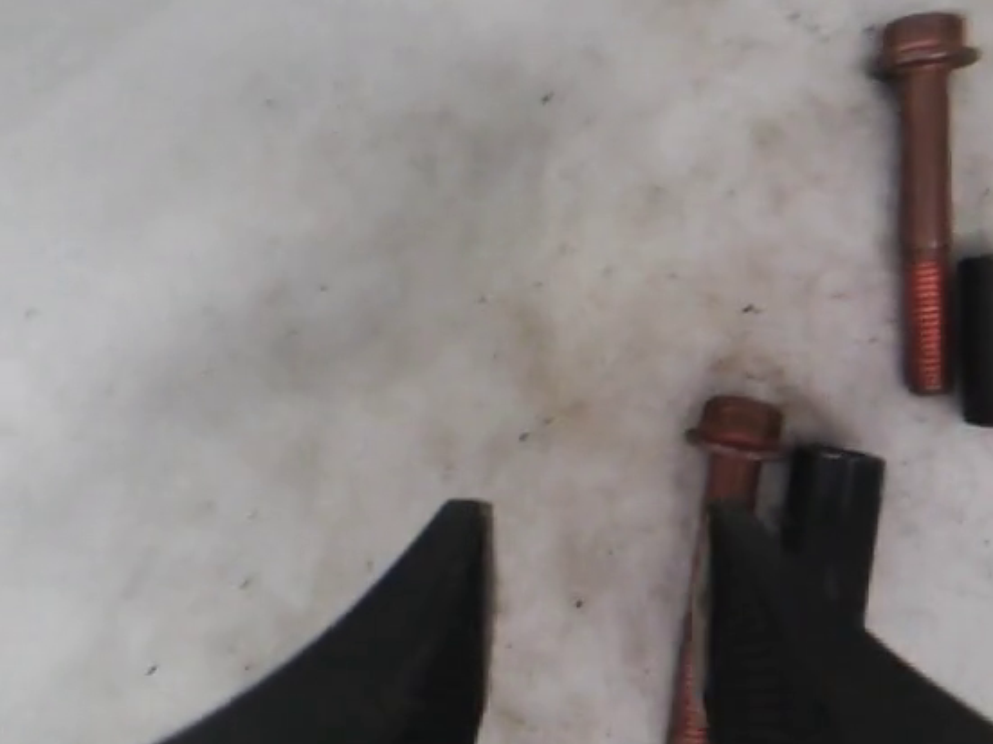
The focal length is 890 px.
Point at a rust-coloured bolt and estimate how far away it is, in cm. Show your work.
Pixel: (923, 45)
Opposite edges: (904, 341), (931, 13)
Size in the image = sqrt((931 - 904)**2 + (341 - 13)**2) = 329 px
Physical size ~ 6.5 cm
Depth = focal length * physical size / size in the image = 890 * 6.5 / 329 = 17.6 cm
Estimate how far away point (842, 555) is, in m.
0.168
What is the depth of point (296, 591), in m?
0.163
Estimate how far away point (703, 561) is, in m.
0.174
